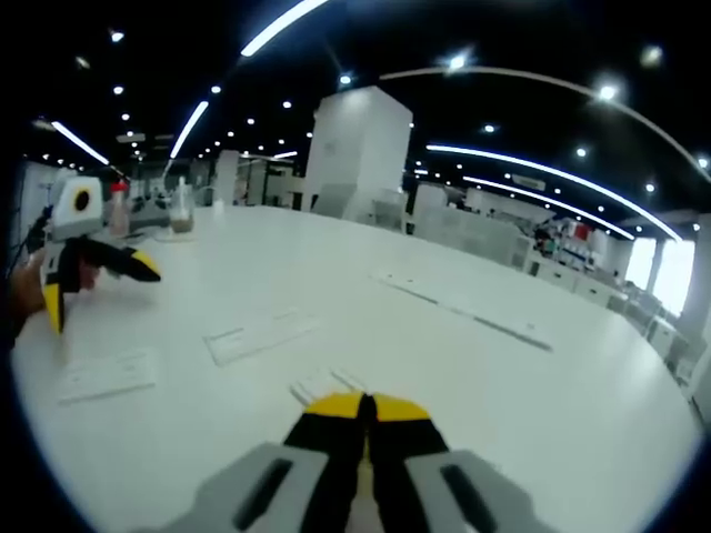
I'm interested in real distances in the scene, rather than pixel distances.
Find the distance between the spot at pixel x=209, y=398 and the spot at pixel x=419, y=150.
Estimated: 5778 millimetres.
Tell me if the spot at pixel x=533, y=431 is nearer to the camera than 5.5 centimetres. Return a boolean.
False
